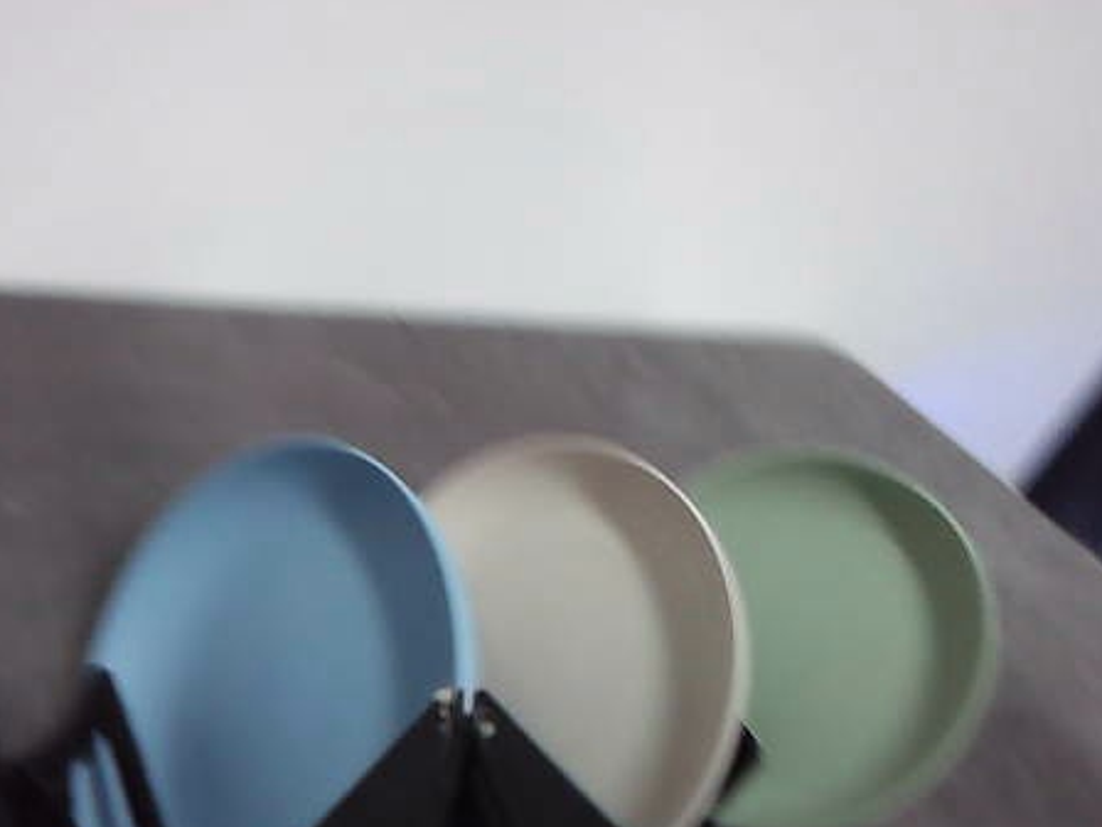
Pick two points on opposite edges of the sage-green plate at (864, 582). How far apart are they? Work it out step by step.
Real size ≈ 18.6 cm
Opposite edges: (834, 451), (863, 824)
Apparent size = √((863 − 834)² + (824 − 451)²) = 374 px
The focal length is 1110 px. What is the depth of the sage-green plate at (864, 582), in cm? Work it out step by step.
Depth = focal length × real size / apparent size = 1110 × 18.6 / 374 = 55.2 cm
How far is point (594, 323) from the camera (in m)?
1.03
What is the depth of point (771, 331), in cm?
114.5
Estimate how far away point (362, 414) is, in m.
0.78
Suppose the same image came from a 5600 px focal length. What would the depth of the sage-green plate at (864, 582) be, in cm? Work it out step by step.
Depth = focal length × real size / apparent size = 5600 × 18.6 / 374 = 278.5 cm
